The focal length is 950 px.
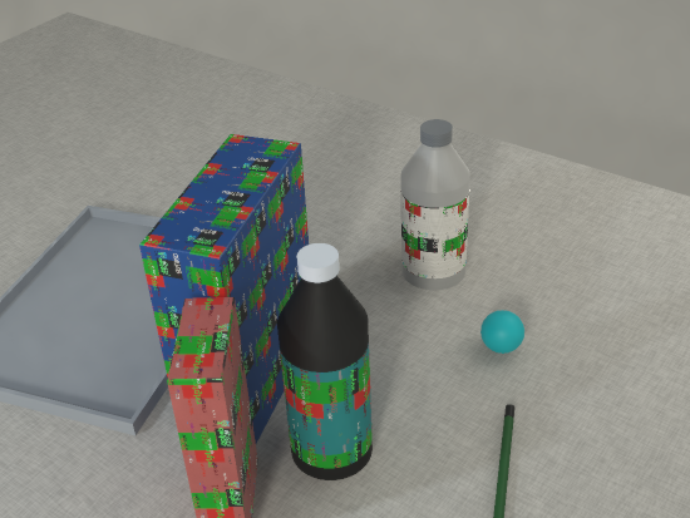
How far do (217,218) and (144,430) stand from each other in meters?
0.231

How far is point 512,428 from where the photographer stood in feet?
2.646

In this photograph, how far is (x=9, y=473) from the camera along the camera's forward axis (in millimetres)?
793

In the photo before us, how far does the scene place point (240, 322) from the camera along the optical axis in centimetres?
72.8

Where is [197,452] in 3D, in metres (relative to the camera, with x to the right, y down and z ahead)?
(-0.104, 0.136, 0.662)

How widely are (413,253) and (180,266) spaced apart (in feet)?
1.055

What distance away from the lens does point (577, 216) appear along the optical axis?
1057 mm

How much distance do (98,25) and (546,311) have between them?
3.165 feet

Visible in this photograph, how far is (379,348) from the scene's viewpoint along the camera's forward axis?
90.0cm

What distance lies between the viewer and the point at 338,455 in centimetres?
75.8

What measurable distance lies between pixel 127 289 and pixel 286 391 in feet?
1.018

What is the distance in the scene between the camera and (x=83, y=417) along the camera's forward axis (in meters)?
0.831

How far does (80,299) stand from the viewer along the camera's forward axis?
3.186 feet

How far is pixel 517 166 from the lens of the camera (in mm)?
1145

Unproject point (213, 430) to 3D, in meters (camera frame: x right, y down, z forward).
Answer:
(-0.090, 0.118, 0.649)

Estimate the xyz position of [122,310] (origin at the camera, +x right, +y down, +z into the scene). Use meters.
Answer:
(-0.227, 0.052, 0.954)

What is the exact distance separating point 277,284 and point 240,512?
193mm
